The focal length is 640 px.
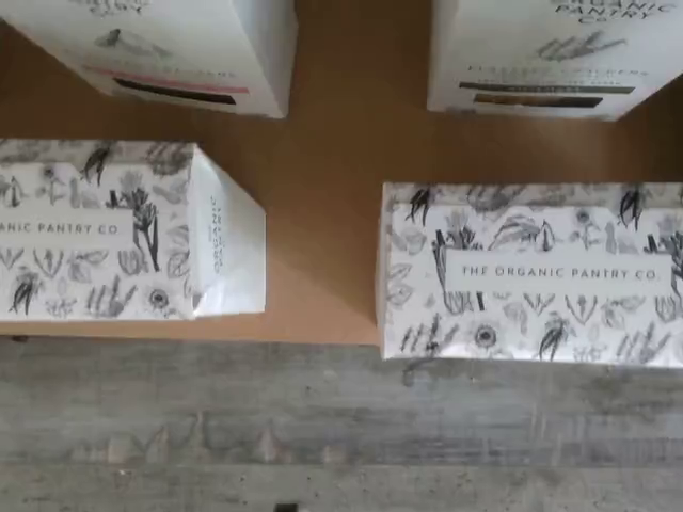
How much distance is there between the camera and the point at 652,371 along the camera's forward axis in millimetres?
482

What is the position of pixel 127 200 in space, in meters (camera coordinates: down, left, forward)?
(-0.024, 0.079, 0.228)

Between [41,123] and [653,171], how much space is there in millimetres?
394

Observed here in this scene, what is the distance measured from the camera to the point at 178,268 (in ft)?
0.75

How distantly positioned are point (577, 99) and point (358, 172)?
5.41 inches

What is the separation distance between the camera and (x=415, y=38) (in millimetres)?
417

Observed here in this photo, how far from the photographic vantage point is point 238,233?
0.30 meters

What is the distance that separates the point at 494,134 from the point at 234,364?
24.9cm

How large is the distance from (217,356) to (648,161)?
327mm

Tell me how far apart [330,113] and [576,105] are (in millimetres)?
151

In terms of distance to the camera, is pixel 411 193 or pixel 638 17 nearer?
pixel 411 193

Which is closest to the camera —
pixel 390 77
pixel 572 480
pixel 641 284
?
pixel 641 284

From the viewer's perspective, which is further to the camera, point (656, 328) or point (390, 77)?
point (390, 77)

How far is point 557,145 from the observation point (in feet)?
1.35

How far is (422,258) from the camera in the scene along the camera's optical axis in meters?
0.23

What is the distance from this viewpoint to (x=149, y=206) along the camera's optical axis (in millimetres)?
228

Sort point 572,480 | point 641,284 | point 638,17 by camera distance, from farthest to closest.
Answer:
point 572,480 > point 638,17 > point 641,284

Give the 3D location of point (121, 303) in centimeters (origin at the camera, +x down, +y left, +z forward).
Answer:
(1.3, 8.2, 23.1)

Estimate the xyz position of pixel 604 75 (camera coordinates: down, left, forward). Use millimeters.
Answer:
(-100, -132, 338)

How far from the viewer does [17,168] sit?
0.754ft

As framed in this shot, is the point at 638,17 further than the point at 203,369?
No

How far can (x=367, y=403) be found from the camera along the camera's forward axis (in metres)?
0.48

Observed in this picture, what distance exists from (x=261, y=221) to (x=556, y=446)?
0.898 feet
